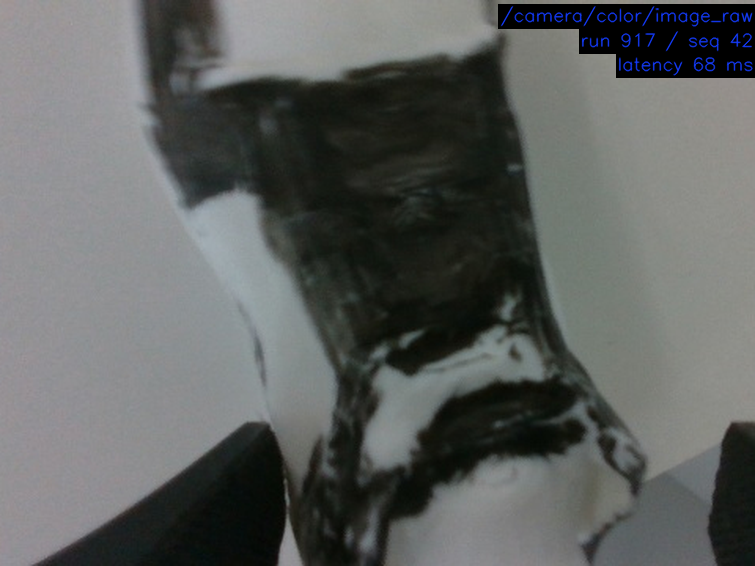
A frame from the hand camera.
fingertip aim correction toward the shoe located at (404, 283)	left by 0.01 metres, up by 0.04 metres
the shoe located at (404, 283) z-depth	0.09 metres
